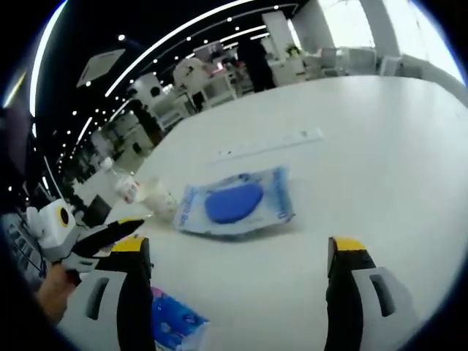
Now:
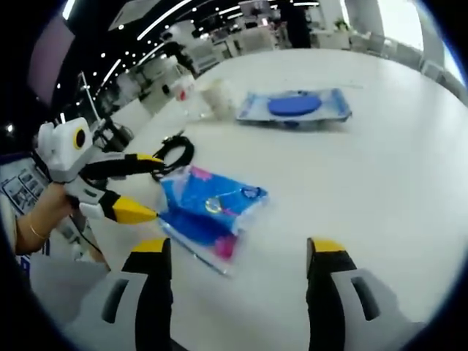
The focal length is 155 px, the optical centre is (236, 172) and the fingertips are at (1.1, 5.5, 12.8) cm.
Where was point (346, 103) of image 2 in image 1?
[288, 198]
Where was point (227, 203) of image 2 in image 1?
[175, 327]
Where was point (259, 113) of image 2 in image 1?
[198, 218]
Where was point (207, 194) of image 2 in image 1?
[160, 317]
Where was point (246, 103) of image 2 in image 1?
[184, 204]
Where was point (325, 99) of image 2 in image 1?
[266, 186]
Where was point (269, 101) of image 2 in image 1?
[208, 196]
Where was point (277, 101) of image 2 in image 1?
[216, 196]
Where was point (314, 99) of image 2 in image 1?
[255, 190]
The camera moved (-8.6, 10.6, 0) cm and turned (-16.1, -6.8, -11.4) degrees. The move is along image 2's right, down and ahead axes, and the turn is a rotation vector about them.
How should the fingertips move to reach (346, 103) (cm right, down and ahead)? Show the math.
Same point in image 1: (288, 198)
Lens distortion: too large to triangulate
Depth: about 18.3 cm
Right of the camera: about 17.4 cm
Down from the camera: about -11.0 cm
Offset = (right, down, depth) - fingertips = (17.4, -11.0, 18.3) - (1.1, 5.5, 12.8) = (16.3, -16.5, 5.5) cm
Between the fingers? no
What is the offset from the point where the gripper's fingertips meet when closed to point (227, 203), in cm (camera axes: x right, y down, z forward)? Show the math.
Same point in image 1: (175, 327)
Lens distortion: too large to triangulate
Depth: about 16.3 cm
Right of the camera = (x - centre x) * depth / focal length = (227 - 236) * 16.3 / 155 = -0.9 cm
Down from the camera = (y - centre y) * depth / focal length = (203 - 172) * 16.3 / 155 = 3.3 cm
Offset = (right, down, depth) - fingertips = (-0.9, 3.3, 16.3) - (1.1, 5.5, 12.8) = (-2.0, -2.2, 3.5) cm
Between the fingers? no
